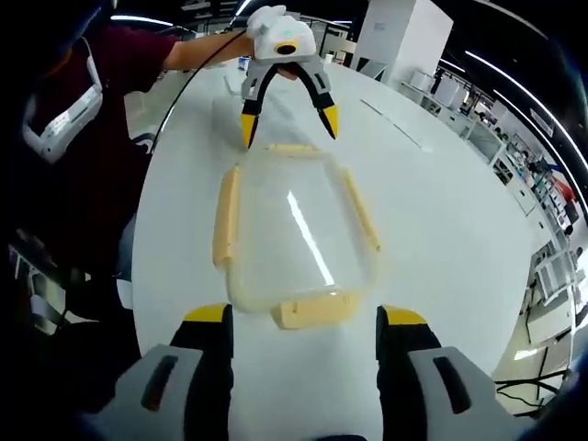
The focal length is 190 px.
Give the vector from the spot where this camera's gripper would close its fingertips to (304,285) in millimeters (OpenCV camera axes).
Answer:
(-12, 0, 37)

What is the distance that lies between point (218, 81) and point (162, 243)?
65.8 cm

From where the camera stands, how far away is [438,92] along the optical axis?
1.61m

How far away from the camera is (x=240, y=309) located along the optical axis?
14.2cm

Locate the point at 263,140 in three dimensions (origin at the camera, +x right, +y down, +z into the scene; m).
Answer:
(-0.068, -0.133, 0.287)

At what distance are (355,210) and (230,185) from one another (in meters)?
0.15

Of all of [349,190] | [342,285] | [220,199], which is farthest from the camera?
[349,190]

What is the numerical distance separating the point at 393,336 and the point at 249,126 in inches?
10.81

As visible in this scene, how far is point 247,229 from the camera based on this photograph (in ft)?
0.62

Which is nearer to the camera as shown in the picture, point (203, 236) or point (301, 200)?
point (203, 236)

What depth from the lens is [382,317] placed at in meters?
0.09

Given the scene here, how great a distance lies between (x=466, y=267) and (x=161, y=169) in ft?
1.55

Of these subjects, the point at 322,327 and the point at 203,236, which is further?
the point at 203,236

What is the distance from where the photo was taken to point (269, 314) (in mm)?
145

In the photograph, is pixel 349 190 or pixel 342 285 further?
pixel 349 190

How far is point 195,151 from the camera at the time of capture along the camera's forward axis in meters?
0.25

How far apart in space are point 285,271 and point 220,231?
0.07m

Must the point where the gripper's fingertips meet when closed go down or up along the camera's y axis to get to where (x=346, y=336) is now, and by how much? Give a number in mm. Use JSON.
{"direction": "down", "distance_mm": 42}

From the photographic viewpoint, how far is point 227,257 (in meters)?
0.16

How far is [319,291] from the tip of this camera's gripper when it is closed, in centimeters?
3.6

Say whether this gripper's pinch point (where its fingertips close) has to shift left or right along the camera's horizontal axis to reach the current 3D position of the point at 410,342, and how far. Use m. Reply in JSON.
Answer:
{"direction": "right", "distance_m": 0.034}

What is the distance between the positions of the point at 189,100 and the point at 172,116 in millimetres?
104

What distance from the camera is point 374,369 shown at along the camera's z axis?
0.12 metres

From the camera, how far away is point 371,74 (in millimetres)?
1371

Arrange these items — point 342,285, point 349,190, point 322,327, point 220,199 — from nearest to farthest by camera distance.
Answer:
point 322,327 < point 342,285 < point 220,199 < point 349,190

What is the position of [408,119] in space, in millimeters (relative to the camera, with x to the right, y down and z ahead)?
(362, -363, 545)

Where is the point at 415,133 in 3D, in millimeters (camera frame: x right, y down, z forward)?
(328, -266, 468)
